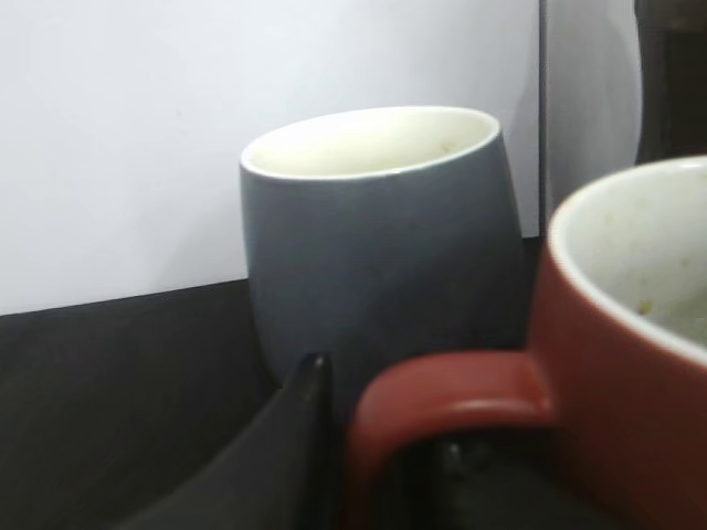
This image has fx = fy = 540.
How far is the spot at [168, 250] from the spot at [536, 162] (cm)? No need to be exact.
18
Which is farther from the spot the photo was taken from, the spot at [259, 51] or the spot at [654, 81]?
spot at [259, 51]
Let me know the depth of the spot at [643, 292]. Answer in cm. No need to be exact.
11
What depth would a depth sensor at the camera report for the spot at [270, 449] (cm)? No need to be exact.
7
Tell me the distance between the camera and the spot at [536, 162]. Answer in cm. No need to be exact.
26
